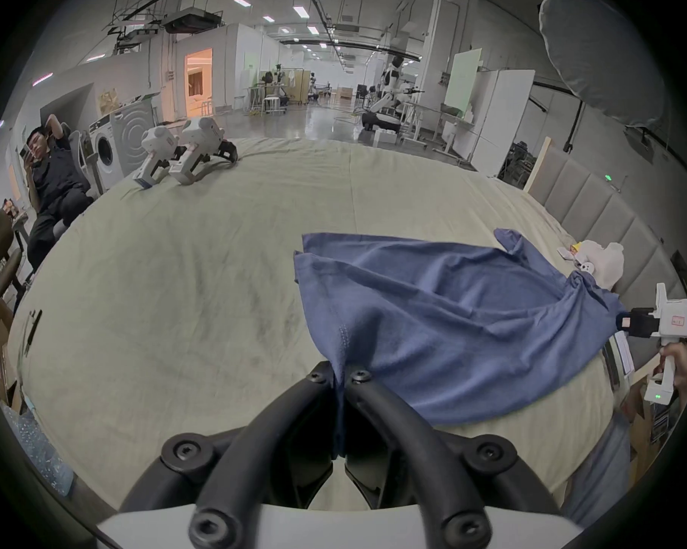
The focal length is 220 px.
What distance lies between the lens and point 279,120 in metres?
3.54

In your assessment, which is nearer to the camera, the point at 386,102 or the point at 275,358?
the point at 275,358

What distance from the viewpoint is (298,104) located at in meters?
5.04

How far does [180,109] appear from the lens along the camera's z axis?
12.608 ft

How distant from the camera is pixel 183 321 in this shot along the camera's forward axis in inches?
8.49

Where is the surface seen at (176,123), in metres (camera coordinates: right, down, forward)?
(-4.531, -4.077, 3.632)

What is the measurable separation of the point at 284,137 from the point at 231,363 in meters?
3.42

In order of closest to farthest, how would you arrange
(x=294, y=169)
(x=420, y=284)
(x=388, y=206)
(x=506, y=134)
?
(x=420, y=284) → (x=388, y=206) → (x=294, y=169) → (x=506, y=134)

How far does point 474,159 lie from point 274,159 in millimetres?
3346

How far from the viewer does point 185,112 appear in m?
3.96

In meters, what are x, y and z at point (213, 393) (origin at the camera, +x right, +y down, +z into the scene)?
(-0.132, 0.123, 0.172)

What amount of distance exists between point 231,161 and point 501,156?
293.8 cm

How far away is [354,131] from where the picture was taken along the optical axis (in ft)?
10.80

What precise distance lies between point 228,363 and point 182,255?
8.16 inches

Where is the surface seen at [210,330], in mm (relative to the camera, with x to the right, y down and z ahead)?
(-157, 67, 217)

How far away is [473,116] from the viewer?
2.42 metres

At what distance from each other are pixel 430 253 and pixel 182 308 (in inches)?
15.13

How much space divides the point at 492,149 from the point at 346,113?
388.6 centimetres

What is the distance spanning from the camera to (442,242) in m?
0.36

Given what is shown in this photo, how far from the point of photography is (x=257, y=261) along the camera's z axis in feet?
0.98

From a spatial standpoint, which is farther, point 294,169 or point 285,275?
point 294,169

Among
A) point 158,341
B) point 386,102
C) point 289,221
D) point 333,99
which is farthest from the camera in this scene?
point 333,99

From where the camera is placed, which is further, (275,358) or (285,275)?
(285,275)
